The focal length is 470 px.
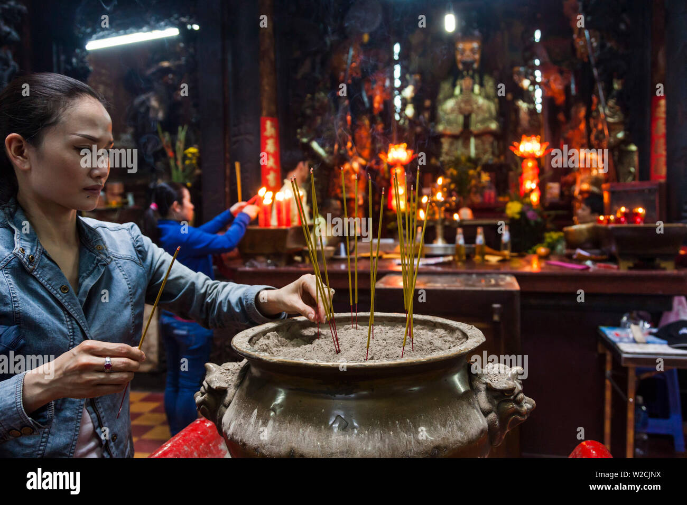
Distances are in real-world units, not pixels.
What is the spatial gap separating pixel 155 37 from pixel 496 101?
563cm

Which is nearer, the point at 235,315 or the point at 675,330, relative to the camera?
the point at 235,315

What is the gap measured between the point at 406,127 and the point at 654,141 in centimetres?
354

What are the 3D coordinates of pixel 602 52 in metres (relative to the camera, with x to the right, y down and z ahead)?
(2.84, -2.19, 5.19)

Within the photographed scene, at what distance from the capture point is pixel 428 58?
25.2ft

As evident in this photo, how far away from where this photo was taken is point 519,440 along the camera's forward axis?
2.50 metres

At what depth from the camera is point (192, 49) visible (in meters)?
4.24

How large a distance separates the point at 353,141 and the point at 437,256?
296cm

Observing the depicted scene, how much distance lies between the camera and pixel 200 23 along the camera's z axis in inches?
160

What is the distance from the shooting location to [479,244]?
11.8ft

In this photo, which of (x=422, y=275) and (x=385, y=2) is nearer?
(x=422, y=275)

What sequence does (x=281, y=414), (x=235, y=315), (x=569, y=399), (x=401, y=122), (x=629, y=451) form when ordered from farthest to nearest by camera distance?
(x=401, y=122), (x=569, y=399), (x=629, y=451), (x=235, y=315), (x=281, y=414)

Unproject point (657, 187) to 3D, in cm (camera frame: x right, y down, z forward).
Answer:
(230, -47, 346)

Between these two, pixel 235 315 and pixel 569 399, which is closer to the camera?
pixel 235 315

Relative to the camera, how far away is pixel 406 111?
24.4 ft

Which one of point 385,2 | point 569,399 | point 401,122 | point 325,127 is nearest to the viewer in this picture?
point 569,399

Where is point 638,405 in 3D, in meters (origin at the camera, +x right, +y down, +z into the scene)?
(1.75, 0.91, 2.82)

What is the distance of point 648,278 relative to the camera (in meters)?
2.71

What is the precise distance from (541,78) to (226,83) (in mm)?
5138

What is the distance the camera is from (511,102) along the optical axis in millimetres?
7680

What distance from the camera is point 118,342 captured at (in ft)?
3.90

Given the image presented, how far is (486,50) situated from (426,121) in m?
1.46

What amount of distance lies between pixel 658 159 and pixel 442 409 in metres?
4.57
